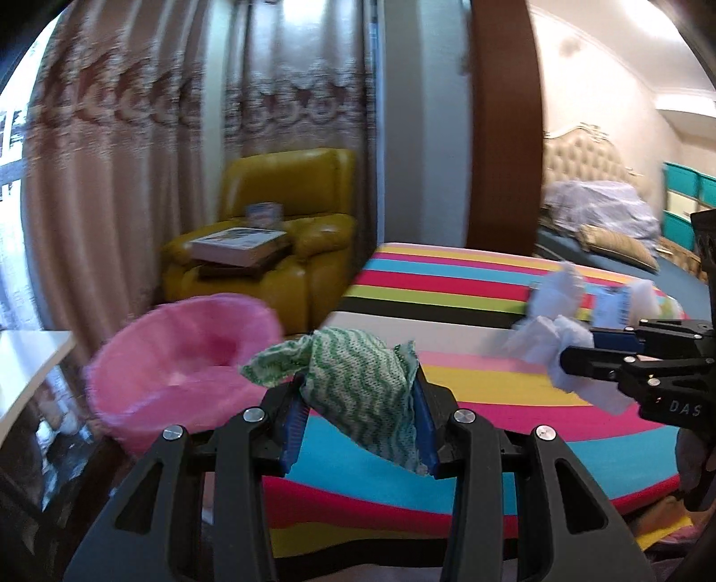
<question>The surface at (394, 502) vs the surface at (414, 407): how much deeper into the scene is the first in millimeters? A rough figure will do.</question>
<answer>48mm farther.</answer>
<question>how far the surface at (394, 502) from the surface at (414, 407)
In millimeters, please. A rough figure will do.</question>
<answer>About 106mm apart.</answer>
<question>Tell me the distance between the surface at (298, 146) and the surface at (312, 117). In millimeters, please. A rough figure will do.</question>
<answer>Around 232mm, point to point.</answer>
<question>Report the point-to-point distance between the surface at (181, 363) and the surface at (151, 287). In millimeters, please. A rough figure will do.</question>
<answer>1074mm</answer>
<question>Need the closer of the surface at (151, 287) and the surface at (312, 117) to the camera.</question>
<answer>The surface at (151, 287), it seems.</answer>
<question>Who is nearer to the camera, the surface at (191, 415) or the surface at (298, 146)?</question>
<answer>The surface at (191, 415) is in front.</answer>
